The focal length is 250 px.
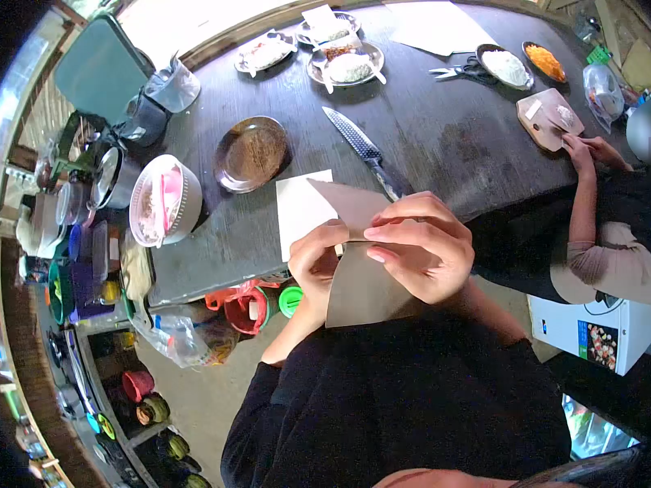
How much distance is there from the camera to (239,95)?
579 mm

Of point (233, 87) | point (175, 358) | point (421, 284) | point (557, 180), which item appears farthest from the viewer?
point (175, 358)

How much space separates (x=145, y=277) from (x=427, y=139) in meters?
0.778

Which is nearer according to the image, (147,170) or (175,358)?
(147,170)

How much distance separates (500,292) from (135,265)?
1.764m

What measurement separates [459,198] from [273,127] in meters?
0.433

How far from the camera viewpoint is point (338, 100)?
1.697ft

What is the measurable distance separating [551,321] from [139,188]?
186.2cm

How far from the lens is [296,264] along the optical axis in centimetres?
21.4

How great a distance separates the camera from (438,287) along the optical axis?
198 millimetres

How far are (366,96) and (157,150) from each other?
0.629 metres

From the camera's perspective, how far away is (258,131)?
0.532 metres

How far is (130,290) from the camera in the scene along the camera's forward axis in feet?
1.859

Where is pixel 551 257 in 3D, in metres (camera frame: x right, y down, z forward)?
(0.683, 0.032, 0.526)

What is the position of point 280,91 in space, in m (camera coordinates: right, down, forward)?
(-0.123, -0.398, 0.555)

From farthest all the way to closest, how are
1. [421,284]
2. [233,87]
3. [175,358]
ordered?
[175,358]
[233,87]
[421,284]

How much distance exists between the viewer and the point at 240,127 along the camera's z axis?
0.539m

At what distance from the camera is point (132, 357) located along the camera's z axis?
1.641 m

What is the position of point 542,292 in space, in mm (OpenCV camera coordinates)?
(721, 155, 586)

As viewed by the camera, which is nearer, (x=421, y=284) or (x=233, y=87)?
(x=421, y=284)

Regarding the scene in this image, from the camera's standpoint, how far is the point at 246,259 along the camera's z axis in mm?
524

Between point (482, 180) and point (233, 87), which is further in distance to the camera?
point (233, 87)

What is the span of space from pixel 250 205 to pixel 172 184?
209mm
